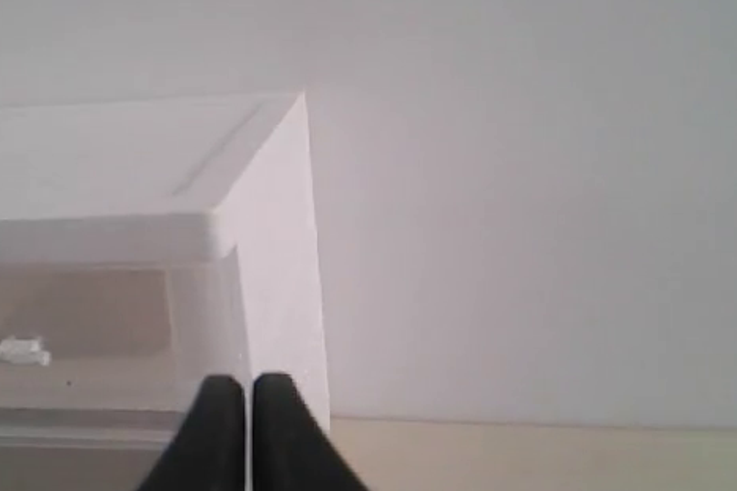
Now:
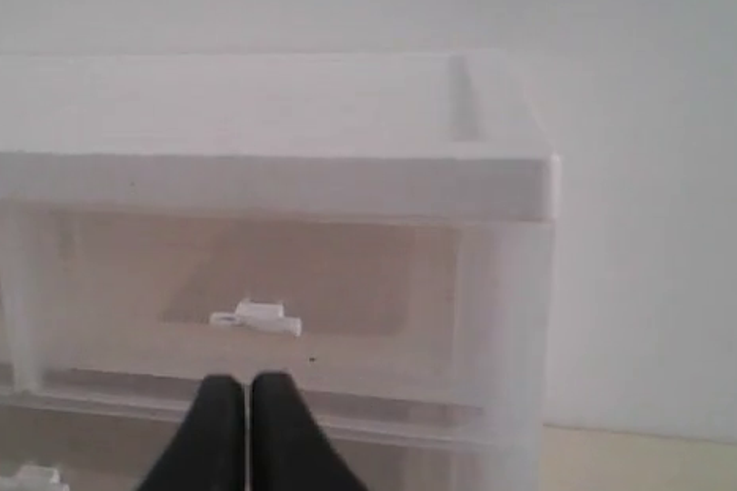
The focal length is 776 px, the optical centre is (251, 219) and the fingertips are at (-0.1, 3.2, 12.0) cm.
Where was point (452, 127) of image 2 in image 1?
[180, 180]
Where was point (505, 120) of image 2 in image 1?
[217, 172]
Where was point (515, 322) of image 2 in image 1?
[220, 342]
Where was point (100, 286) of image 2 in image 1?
out of view
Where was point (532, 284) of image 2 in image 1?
[229, 311]
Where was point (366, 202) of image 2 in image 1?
[80, 253]
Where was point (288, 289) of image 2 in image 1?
[54, 325]
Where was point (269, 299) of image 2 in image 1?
[30, 336]
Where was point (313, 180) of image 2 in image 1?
[37, 238]
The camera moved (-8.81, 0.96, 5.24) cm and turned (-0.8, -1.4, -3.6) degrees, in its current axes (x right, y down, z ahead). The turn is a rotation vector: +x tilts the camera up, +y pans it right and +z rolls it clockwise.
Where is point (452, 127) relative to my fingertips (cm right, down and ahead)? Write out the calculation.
Same point in image 1: (180, 180)
Lens distortion: small
With the camera's turn undone = (180, 180) rotated by (0.8, 1.4, 3.6) degrees = (202, 165)
Shift in x = 202 - 452 = -250 px
Pixels from centre = 202 - 251 = -49 px
Depth = (focal length * move right - pixels from centre * move ahead) / shift = (776 * (-8.81) - (-49) * 5.24) / (-250) = (-6836.56 - (-256.76)) / (-250) = -6579.8 / (-250) = 26.3 cm
Right of the camera = (x - centre x) * depth / focal length = (452 - 251) * 26.3 / 776 = 6.8 cm
Down from the camera = (y - centre y) * depth / focal length = (127 - 219) * 26.3 / 776 = -3.1 cm
From the fingertips = (right, down, depth) - fingertips = (6.8, -3.1, 26.3) - (-0.1, 3.2, 12.0) = (6.9, -6.3, 14.3) cm
Would closing now pinch that exact spot? no
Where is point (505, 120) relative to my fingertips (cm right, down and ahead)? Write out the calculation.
Same point in image 1: (217, 172)
Lens distortion: small
With the camera's turn undone = (217, 172) rotated by (0.8, 1.4, 3.6) degrees = (239, 160)
Shift in x = 239 - 505 = -266 px
Pixels from centre = 239 - 251 = -12 px
Depth = (focal length * move right - pixels from centre * move ahead) / shift = (776 * (-8.81) - (-12) * 5.24) / (-266) = (-6836.56 - (-62.88)) / (-266) = -6773.68 / (-266) = 25.5 cm
Right of the camera = (x - centre x) * depth / focal length = (505 - 251) * 25.5 / 776 = 8.3 cm
Down from the camera = (y - centre y) * depth / focal length = (120 - 219) * 25.5 / 776 = -3.3 cm
From the fingertips = (right, down, depth) - fingertips = (8.3, -3.3, 25.5) - (-0.1, 3.2, 12.0) = (8.4, -6.5, 13.5) cm
Would closing now pinch that exact spot? no
